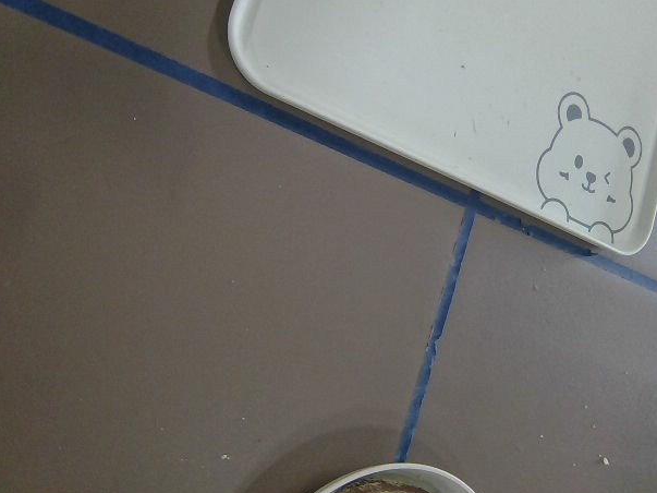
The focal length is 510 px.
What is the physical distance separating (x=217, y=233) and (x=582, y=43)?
332 millimetres

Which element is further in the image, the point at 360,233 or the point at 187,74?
the point at 360,233

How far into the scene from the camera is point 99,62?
269 mm

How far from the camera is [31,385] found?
26.1 centimetres

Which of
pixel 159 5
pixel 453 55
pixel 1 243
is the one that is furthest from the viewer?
pixel 453 55

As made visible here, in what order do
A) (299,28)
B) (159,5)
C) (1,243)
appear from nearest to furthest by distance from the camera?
(1,243) < (159,5) < (299,28)

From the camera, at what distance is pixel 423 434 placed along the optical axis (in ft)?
1.181

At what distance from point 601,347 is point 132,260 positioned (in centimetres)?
38.3

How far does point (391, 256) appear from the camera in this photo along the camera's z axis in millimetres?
345

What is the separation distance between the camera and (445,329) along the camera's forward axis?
36.5 centimetres

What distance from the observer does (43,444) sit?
0.264 m

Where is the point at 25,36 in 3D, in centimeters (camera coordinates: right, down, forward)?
(-15.3, -10.6, 25.5)

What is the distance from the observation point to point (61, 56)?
0.262m

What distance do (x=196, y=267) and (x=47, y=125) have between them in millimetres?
106

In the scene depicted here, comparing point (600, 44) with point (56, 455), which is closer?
point (56, 455)

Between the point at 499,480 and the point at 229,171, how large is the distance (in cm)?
30.8

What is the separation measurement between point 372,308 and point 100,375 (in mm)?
168

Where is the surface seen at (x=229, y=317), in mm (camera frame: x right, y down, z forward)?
(-59, 42, 302)

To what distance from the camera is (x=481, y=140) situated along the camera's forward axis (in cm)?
36.9

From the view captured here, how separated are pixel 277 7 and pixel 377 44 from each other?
2.75 inches

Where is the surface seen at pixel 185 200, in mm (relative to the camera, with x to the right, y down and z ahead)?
(-81, -26, 289)

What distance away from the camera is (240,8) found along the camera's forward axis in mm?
290
